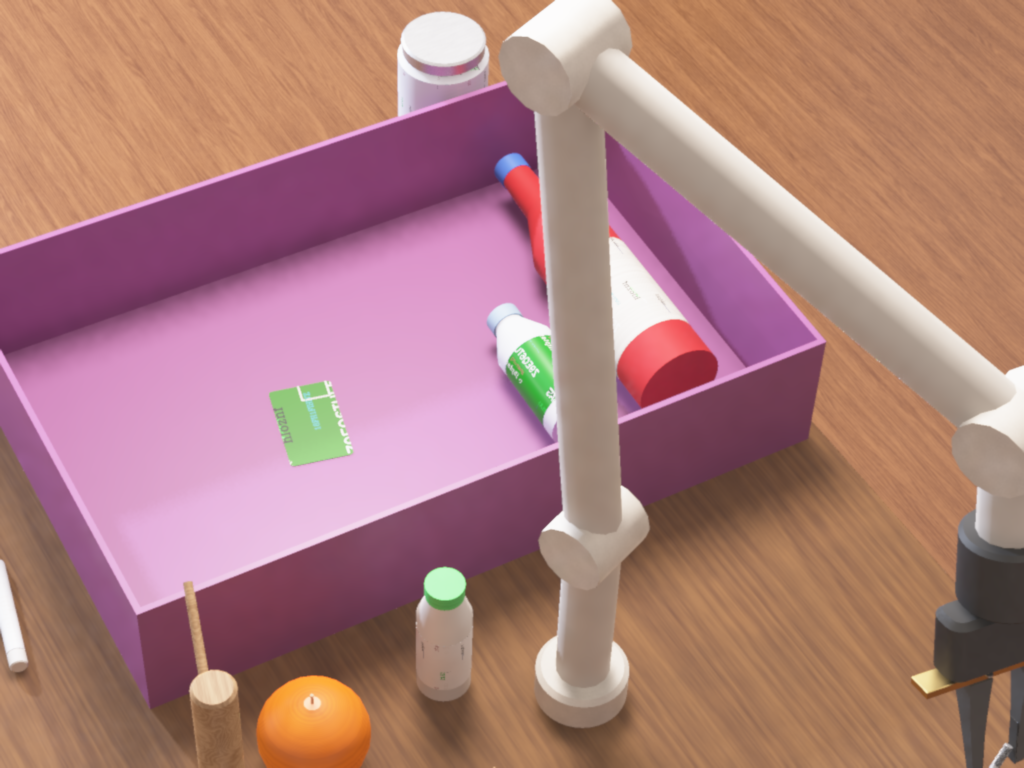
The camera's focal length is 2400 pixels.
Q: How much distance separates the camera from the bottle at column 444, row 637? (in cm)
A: 178
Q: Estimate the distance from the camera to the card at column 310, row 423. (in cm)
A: 202
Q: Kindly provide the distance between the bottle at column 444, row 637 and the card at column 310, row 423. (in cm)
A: 31
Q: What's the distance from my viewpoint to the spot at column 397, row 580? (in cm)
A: 187
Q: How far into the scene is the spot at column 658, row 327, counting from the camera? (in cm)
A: 200
